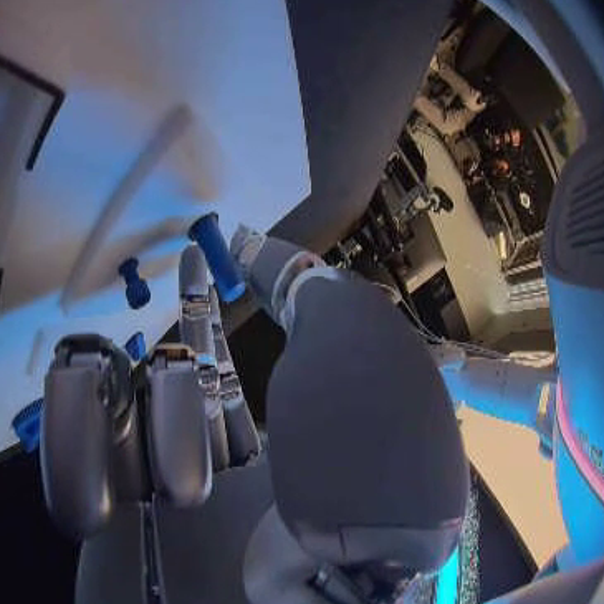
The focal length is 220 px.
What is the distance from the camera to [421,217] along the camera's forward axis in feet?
4.99

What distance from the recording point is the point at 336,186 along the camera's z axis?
0.27 m

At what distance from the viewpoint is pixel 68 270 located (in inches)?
2.64

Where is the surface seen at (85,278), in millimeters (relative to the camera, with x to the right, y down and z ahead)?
(-109, -13, 79)

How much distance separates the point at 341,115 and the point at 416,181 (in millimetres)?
1541

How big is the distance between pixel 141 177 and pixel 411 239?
1711 millimetres

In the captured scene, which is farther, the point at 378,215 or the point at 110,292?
the point at 378,215

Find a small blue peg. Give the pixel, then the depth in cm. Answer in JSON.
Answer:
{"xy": [217, 257], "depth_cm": 11.9}

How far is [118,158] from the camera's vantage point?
5.9 cm

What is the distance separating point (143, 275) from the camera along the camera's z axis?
4.66 inches

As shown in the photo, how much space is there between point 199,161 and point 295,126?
64mm

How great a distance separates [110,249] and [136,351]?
0.377ft

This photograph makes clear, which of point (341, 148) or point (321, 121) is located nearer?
point (321, 121)

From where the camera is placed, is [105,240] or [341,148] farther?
[341,148]

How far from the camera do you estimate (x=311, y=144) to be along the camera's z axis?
0.16 meters

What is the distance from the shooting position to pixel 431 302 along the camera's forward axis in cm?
285.0

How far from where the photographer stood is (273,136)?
120 mm

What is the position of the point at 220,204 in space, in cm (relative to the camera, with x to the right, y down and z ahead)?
(-5.0, -5.2, 13.3)
